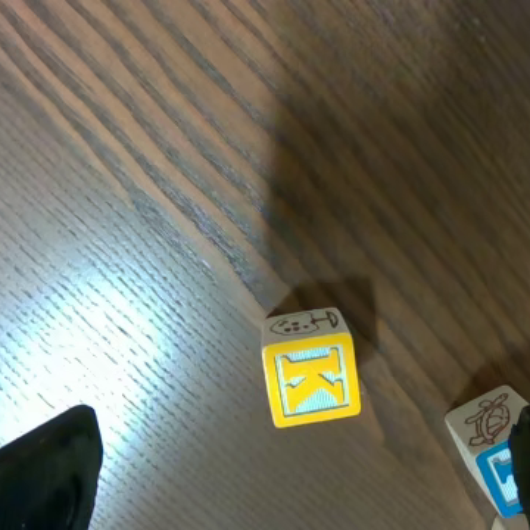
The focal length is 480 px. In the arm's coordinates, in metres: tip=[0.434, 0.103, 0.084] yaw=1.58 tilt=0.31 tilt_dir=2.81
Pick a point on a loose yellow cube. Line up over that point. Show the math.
Loose yellow cube: pixel (311, 384)
Going straight down, the gripper lands at: (279, 336)
Error right in the image ≈ 0.010 m
Error up in the image ≈ -0.016 m
Image right, in the arm's axes = (cos(yaw), sin(yaw)) = (cos(1.58), sin(1.58)) = (-0.009, 1.000)
Image up, in the arm's axes = (-sin(yaw), cos(yaw)) = (-1.000, -0.009)
Move = error right × image right + error up × image up = 0.010 × (-0.009, 1.000) + (-0.016) × (-1.000, -0.009) = (0.016, 0.010) m
New position = tip + move = (0.434, 0.103) + (0.016, 0.010) = (0.450, 0.113) m
Distance to move = √(0.016² + 0.010²) = 0.019 m
Lined up before moving (within 0.02 m)? 0.019 < 0.02, so yes
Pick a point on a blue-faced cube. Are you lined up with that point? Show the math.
Blue-faced cube: pixel (493, 451)
Going straight down, the gripper lands at: (279, 336)
Error right in the image ≈ 0.076 m
Error up in the image ≈ -0.044 m
Image right, in the arm's axes = (cos(yaw), sin(yaw)) = (cos(1.58), sin(1.58)) = (-0.009, 1.000)
Image up, in the arm's axes = (-sin(yaw), cos(yaw)) = (-1.000, -0.009)
Move = error right × image right + error up × image up = 0.076 × (-0.009, 1.000) + (-0.044) × (-1.000, -0.009) = (0.043, 0.076) m
New position = tip + move = (0.434, 0.103) + (0.043, 0.076) = (0.477, 0.179) m
Distance to move = √(0.043² + 0.076²) = 0.087 m
Lined up (within 0.02 m)? 0.087 ≥ 0.02, so no
